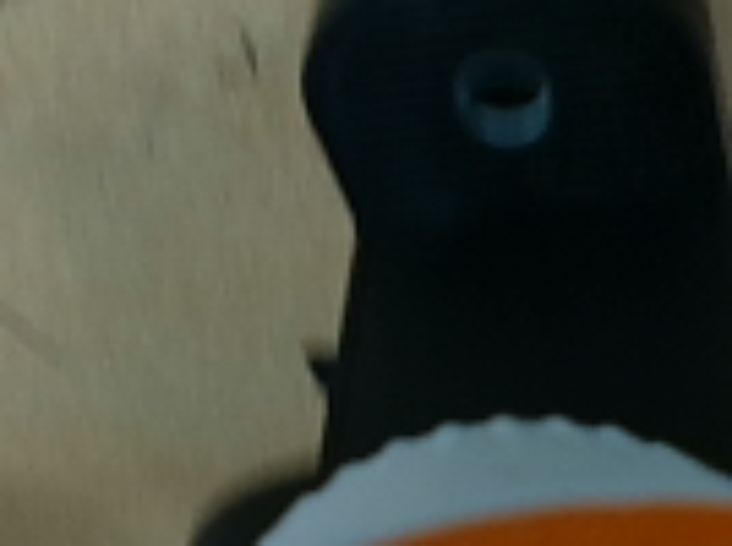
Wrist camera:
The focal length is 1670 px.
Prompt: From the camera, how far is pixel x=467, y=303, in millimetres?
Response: Maybe 500 mm.

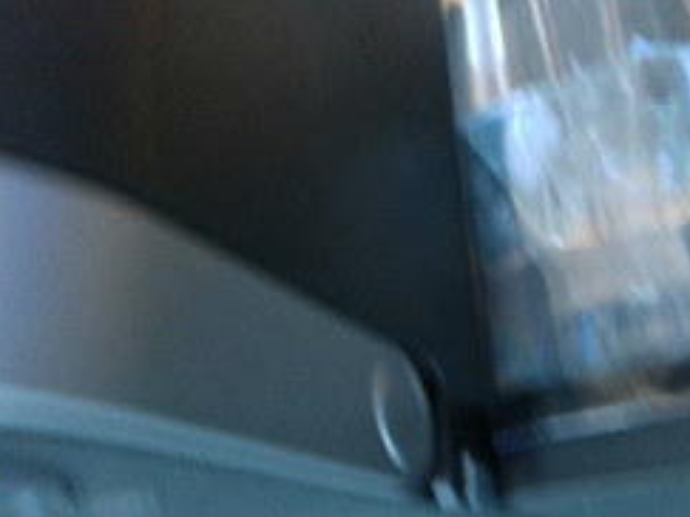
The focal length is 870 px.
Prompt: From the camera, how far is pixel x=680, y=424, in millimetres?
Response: Maybe 193 mm.

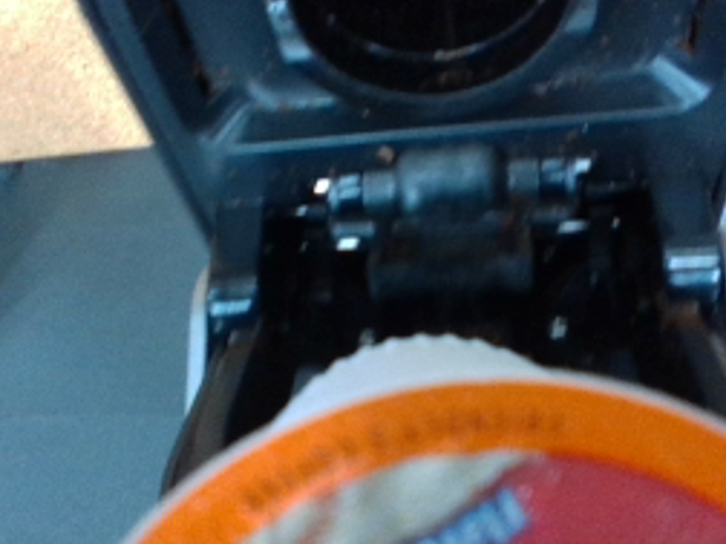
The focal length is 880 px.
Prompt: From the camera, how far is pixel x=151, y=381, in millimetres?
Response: Maybe 501 mm.

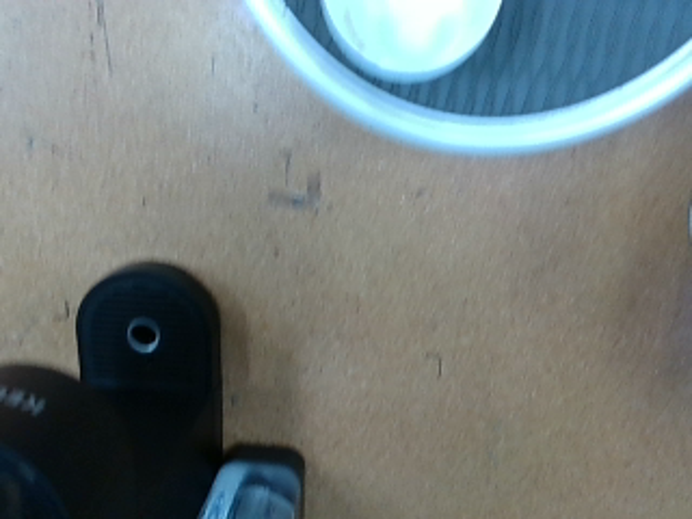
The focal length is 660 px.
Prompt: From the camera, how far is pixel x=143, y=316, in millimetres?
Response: Maybe 568 mm.

